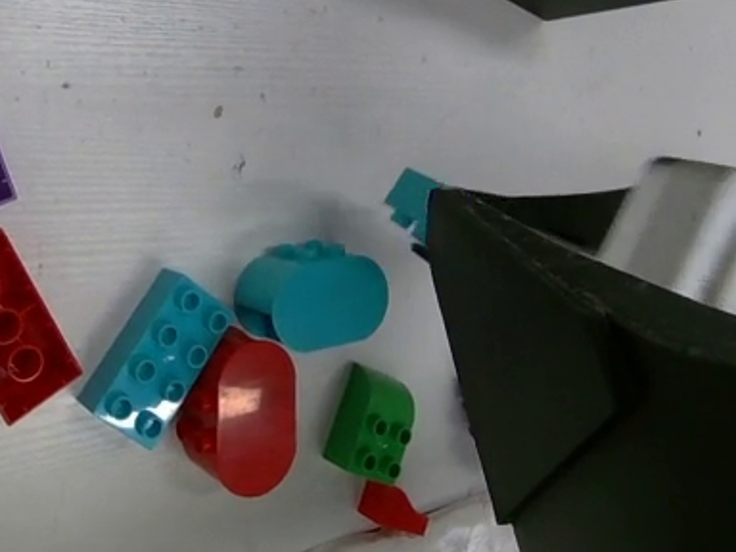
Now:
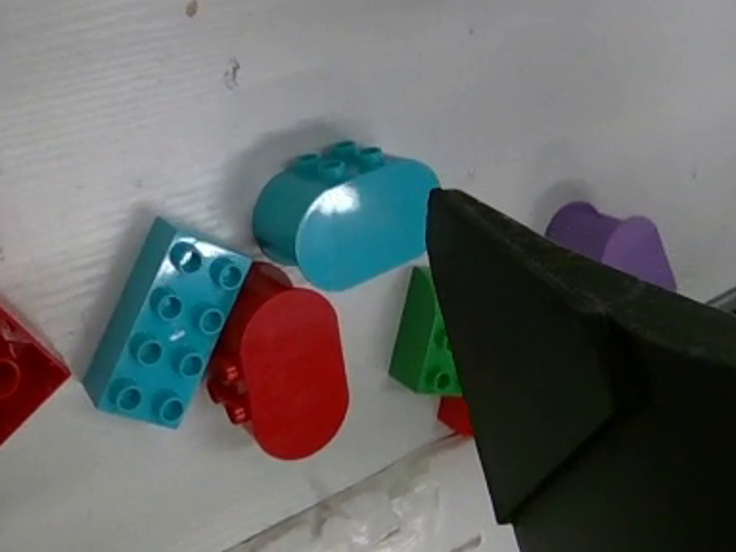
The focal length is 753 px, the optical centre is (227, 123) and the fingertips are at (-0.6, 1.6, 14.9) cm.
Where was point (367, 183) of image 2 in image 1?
[334, 266]
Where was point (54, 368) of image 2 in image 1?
[70, 365]
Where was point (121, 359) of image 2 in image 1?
[120, 374]
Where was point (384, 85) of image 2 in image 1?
[348, 203]
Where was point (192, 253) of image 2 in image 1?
[192, 294]
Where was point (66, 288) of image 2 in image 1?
[85, 306]
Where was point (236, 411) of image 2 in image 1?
[203, 442]
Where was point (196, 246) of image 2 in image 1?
[196, 289]
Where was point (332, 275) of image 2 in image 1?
[298, 336]
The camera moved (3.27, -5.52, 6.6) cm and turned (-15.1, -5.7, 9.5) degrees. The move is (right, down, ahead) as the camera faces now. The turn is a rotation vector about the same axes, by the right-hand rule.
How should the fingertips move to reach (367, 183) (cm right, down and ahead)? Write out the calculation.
Match in image 1: (334, 266)
Lens distortion: small
Without the rotation = (334, 266) rotated by (15.1, 5.7, -9.5) degrees = (416, 41)
Shift in y = 41 - 183 = -142 px
Pixels from centre = 41 - 123 = -82 px
Depth = (focal length * move down - pixels from centre * move ahead) / shift = (753 * (-5.52) - (-82) * 6.6) / (-142) = (-4156.56 - (-541.2)) / (-142) = -3615.36 / (-142) = 25.5 cm
Right of the camera = (x - centre x) * depth / focal length = (367 - 227) * 25.5 / 753 = 4.7 cm
Down from the camera = (y - centre y) * depth / focal length = (183 - 123) * 25.5 / 753 = 2.0 cm
From the fingertips = (right, down, depth) - fingertips = (4.7, 2.0, 25.5) - (-0.6, 1.6, 14.9) = (5.3, 0.4, 10.6) cm
Between the fingers? no
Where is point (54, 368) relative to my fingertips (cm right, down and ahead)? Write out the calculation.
Match in image 1: (70, 365)
Lens distortion: small
Without the rotation = (70, 365) rotated by (15.1, 5.7, -9.5) degrees = (176, 173)
Shift in y = 173 - 368 = -195 px
Pixels from centre = 173 - 123 = 50 px
Depth = (focal length * move down - pixels from centre * move ahead) / shift = (753 * (-5.52) - 50 * 6.6) / (-195) = (-4156.56 - 330) / (-195) = -4486.56 / (-195) = 23.0 cm
Right of the camera = (x - centre x) * depth / focal length = (54 - 227) * 23.0 / 753 = -5.3 cm
Down from the camera = (y - centre y) * depth / focal length = (368 - 123) * 23.0 / 753 = 7.5 cm
From the fingertips = (right, down, depth) - fingertips = (-5.3, 7.5, 23.0) - (-0.6, 1.6, 14.9) = (-4.7, 5.9, 8.1) cm
Between the fingers? no
